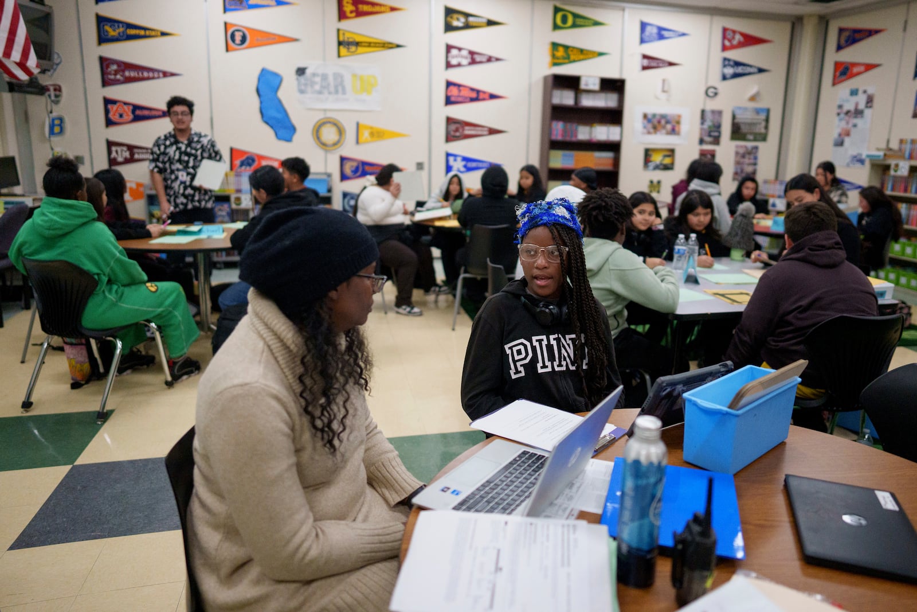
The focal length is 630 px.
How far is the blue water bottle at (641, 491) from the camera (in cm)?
89.9
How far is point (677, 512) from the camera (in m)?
1.13
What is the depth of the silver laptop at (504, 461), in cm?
117.2
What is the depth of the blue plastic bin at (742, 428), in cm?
131.0
